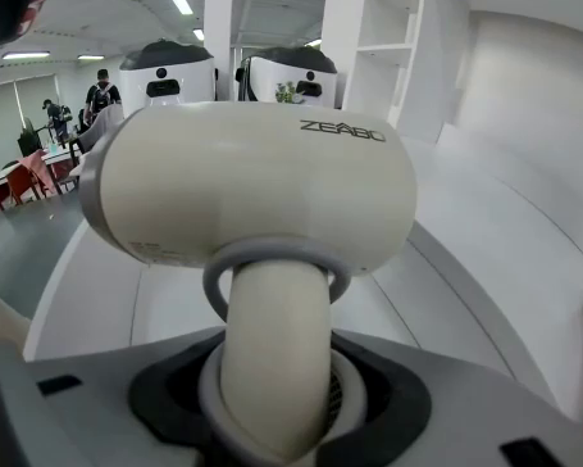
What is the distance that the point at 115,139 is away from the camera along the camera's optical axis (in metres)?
0.062

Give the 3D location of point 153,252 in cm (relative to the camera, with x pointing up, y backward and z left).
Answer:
(-0.9, -8.2, 6.8)

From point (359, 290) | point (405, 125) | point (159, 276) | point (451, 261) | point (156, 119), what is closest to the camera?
point (156, 119)

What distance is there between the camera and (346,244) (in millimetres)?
82

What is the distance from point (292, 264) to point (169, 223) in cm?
5.4

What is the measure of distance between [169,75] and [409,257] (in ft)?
3.853

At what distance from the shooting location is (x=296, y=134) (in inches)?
2.75

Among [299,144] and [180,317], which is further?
[180,317]

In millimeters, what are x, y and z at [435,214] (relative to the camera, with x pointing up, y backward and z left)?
(15, -137, -116)

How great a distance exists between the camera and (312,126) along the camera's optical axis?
7.2 centimetres

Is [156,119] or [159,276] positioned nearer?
[156,119]

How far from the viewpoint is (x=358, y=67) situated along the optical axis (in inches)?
22.05

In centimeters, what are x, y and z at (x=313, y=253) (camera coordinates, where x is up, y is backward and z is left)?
(-0.8, -7.6, -0.9)

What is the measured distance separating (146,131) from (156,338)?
177 millimetres

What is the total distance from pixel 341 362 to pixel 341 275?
0.039m

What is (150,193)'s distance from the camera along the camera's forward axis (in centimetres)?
6.5

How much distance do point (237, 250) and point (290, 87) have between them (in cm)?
91.9

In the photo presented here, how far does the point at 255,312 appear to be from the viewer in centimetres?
6.9

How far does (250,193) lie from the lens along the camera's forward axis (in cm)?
6.9

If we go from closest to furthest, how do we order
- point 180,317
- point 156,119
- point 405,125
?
point 156,119, point 180,317, point 405,125

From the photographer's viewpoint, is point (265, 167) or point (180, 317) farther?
point (180, 317)

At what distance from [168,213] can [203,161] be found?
26 millimetres

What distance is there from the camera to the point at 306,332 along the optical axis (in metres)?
0.069
